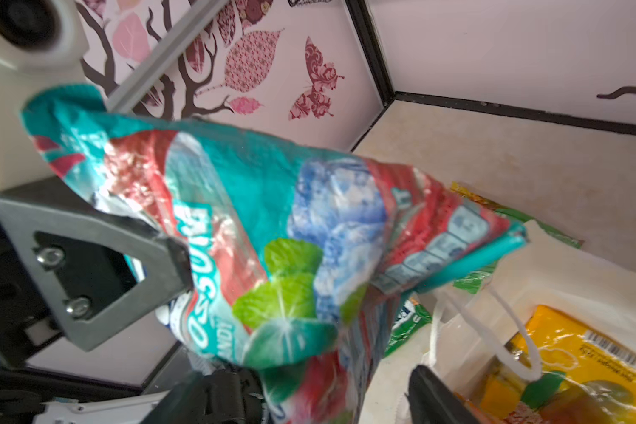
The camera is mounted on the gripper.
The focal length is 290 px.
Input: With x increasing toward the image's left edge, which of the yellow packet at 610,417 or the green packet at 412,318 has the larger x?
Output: the green packet
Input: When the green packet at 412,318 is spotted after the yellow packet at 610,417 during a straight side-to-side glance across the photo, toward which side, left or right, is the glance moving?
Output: left
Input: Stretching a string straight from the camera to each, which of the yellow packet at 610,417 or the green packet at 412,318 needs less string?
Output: the yellow packet
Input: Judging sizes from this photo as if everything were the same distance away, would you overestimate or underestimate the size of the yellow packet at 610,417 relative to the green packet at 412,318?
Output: overestimate
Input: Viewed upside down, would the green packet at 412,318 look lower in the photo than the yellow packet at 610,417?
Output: yes
